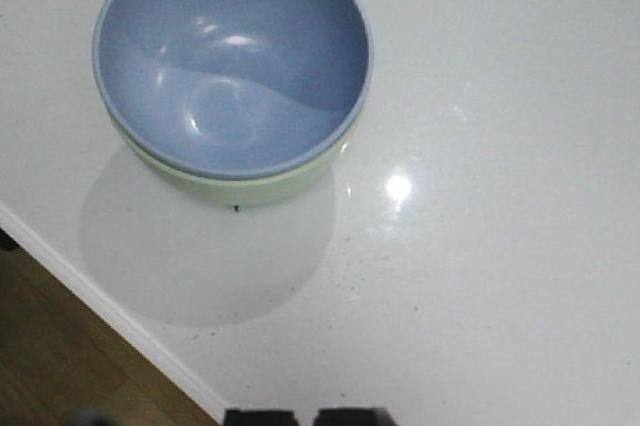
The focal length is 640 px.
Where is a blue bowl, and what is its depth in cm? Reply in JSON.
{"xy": [233, 84], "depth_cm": 36.9}
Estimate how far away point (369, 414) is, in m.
0.111
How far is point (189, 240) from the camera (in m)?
0.350
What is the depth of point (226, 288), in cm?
34.0
